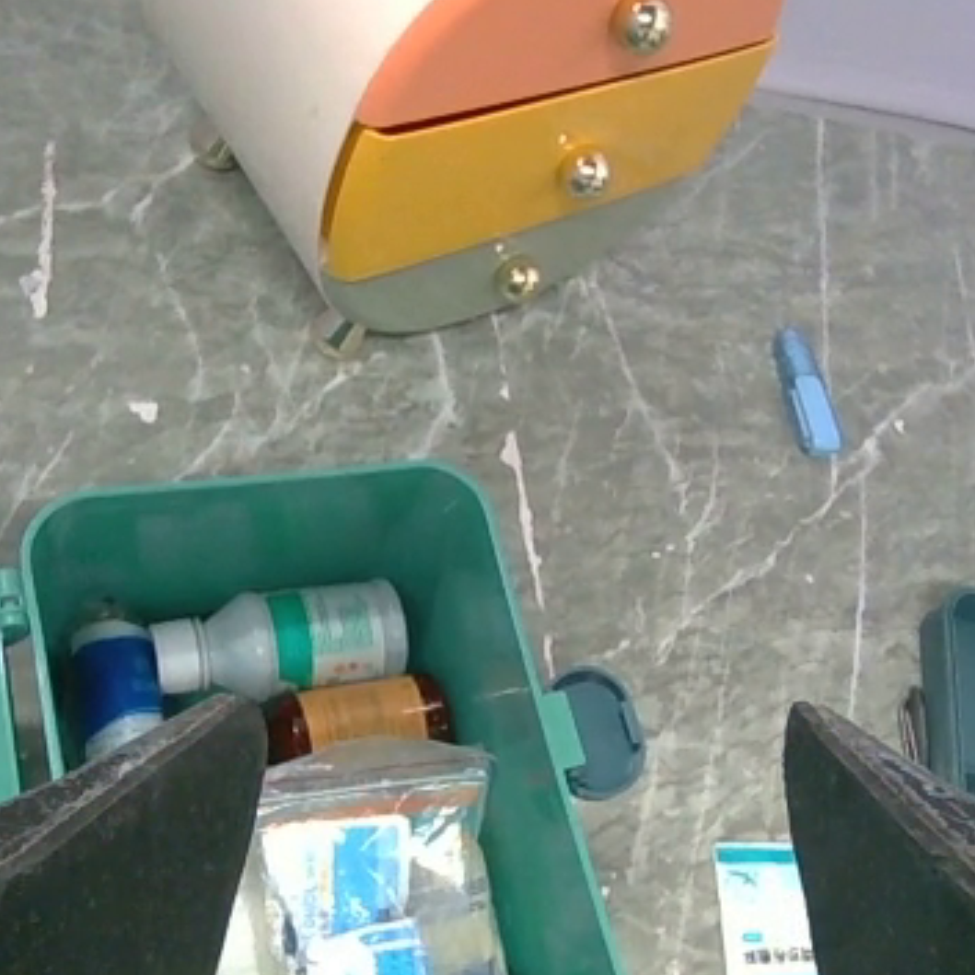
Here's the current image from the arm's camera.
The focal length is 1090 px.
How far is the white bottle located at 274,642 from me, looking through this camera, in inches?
16.9 in.
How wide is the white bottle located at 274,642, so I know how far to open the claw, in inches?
1.5 in.
